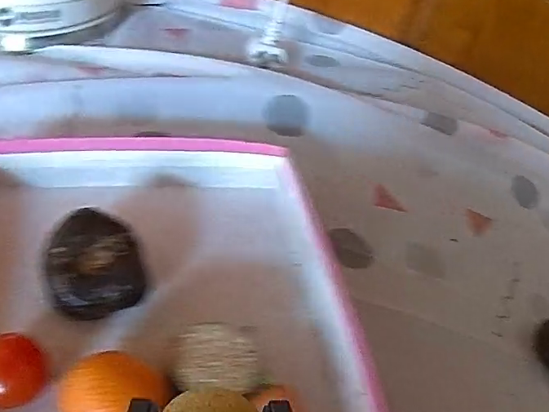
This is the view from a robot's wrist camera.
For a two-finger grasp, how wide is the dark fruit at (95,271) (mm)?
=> 42 mm
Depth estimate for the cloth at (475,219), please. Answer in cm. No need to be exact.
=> I'd say 33 cm.
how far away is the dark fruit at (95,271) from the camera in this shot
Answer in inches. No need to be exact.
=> Estimated at 8 in.
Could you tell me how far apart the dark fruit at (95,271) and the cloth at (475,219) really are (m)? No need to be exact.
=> Estimated: 0.28 m.
